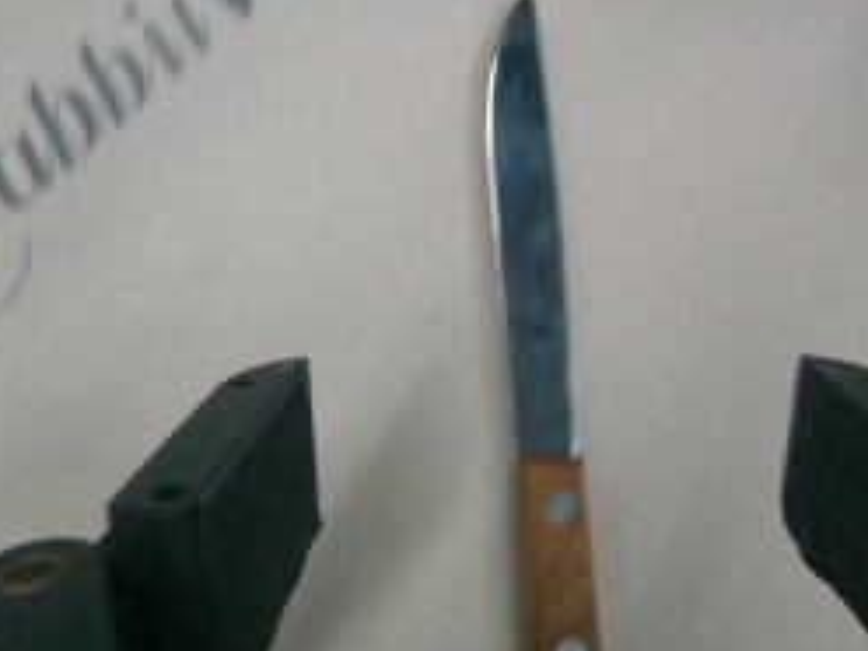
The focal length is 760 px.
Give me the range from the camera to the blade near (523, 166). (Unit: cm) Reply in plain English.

In this image, the depth of the blade near (523, 166) is roughly 17.0 centimeters.

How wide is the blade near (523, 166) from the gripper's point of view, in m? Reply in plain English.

Width-wise, the blade near (523, 166) comes in at 0.014 meters.

